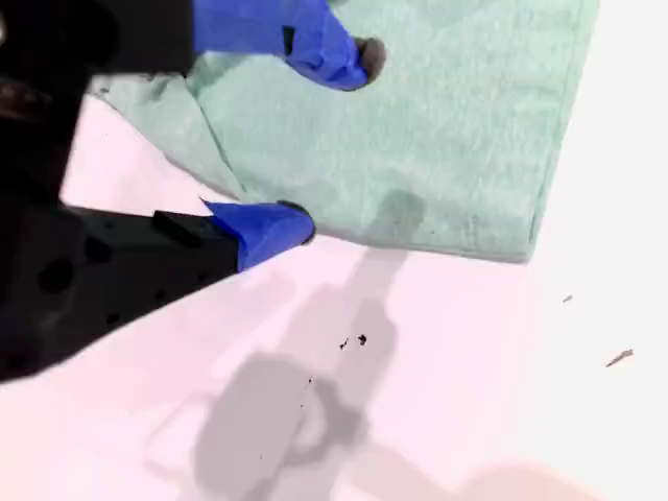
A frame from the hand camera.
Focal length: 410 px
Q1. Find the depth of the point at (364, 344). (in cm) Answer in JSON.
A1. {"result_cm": 12.4}

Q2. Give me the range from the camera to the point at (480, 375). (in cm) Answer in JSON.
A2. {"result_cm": 10.6}

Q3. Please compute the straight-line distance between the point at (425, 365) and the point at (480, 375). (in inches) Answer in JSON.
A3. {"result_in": 0.6}

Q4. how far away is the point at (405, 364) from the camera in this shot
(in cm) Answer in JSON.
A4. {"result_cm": 11.6}

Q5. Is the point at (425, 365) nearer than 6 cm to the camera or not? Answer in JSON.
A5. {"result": false}

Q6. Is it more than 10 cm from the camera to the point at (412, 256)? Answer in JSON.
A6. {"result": true}

